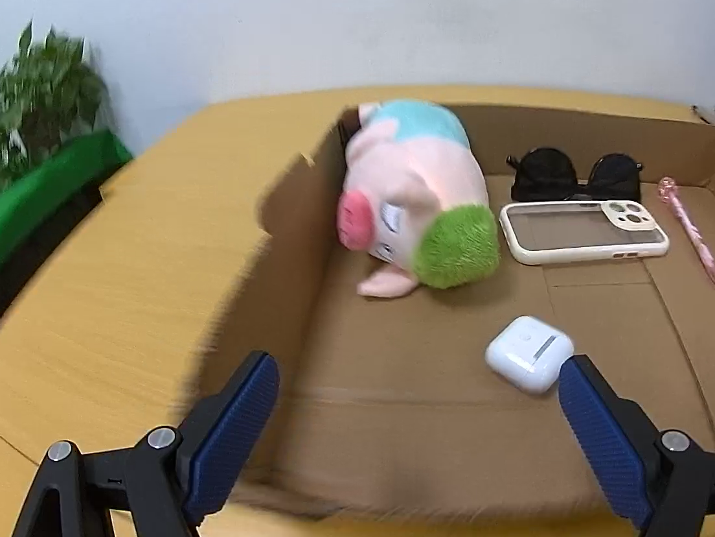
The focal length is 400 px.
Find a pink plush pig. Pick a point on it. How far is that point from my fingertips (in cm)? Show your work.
Where the fingertips would meet: at (415, 348), depth: about 13.1 cm
Pink plush pig: at (413, 203), depth: about 24.6 cm
Forward = object depth - fingertip depth = 24.6 - 13.1 = 11.5 cm
Right of the fingertips: about -0.2 cm
Down from the fingertips: about -6.0 cm
Distance = sqrt(forward^2 + right^2 + down^2) = sqrt(11.5^2 + (-0.2)^2 + (-6.0)^2) = 13.0 cm
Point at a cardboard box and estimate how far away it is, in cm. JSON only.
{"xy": [391, 417], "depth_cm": 20.1}
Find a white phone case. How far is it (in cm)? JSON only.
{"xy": [564, 230], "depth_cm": 32.5}
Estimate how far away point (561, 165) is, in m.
0.345
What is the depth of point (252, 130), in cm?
58.3
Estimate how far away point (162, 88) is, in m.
0.749
